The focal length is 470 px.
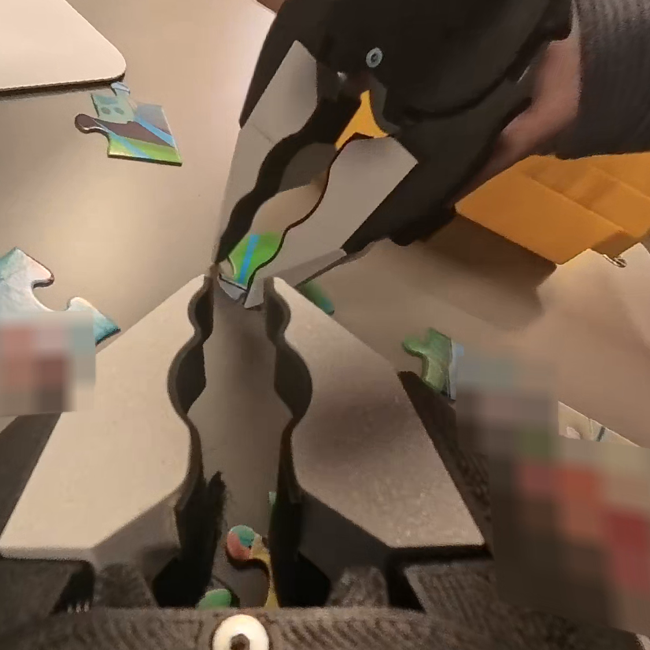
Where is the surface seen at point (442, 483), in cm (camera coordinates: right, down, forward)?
(1.7, 2.5, 7.7)

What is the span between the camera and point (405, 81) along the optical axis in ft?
0.511

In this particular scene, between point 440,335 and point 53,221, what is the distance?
217 millimetres

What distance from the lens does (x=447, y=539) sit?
0.225 ft

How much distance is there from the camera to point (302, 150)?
203 millimetres

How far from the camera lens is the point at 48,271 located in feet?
0.585

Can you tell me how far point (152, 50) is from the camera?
326 millimetres

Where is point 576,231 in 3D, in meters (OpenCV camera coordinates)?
(0.185, -0.071, 0.398)

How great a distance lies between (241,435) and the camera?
183 mm

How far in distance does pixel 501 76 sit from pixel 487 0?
20 mm

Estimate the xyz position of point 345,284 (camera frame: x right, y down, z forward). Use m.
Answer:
(0.008, -0.023, 0.274)

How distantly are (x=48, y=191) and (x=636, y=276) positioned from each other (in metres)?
0.509

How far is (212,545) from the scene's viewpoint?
15.4cm

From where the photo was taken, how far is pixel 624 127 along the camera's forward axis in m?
0.198

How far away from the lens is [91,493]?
0.065 m
